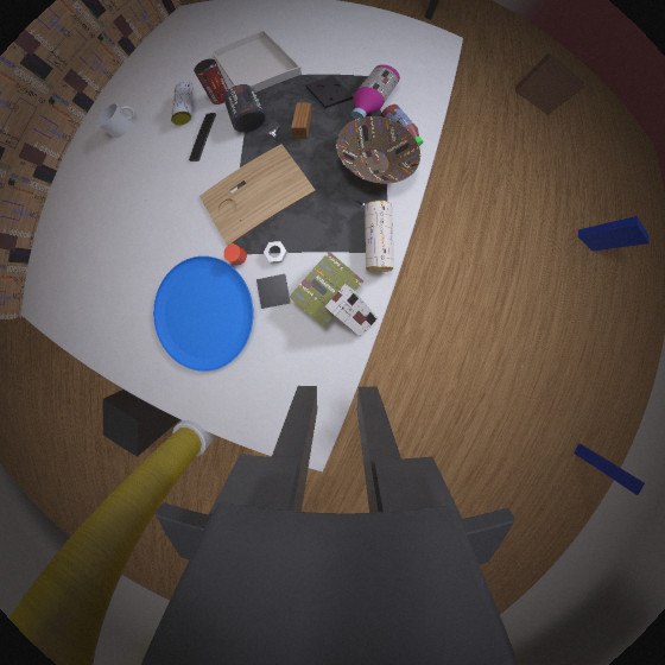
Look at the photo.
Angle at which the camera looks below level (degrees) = 84°
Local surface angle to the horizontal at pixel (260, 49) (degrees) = 0°
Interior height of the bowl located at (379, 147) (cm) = 6 cm
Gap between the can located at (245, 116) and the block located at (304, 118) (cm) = 7 cm
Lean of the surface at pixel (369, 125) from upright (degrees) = 40°
